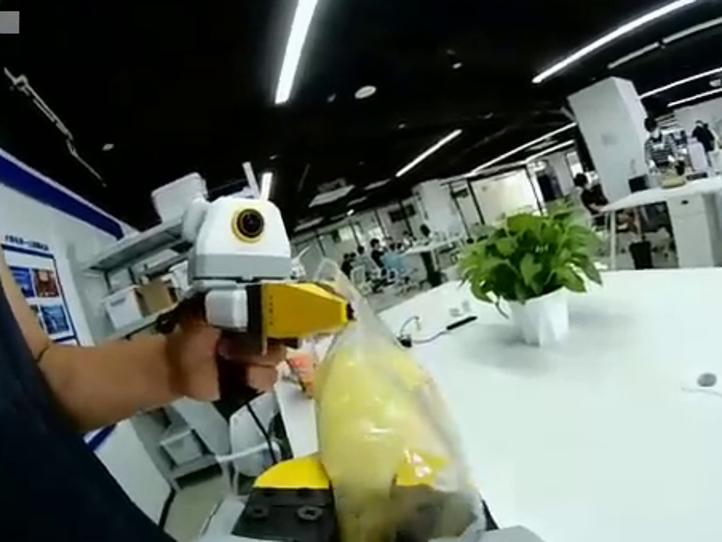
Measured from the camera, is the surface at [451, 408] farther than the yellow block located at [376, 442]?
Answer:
Yep.
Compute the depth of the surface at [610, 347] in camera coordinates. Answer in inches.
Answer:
21.8 in.
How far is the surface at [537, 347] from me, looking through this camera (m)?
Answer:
0.721 m.
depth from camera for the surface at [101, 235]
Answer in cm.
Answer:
249.3 cm.
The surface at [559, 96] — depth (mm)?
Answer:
4233 mm.
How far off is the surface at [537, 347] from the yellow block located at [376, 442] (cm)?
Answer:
78.4 cm.
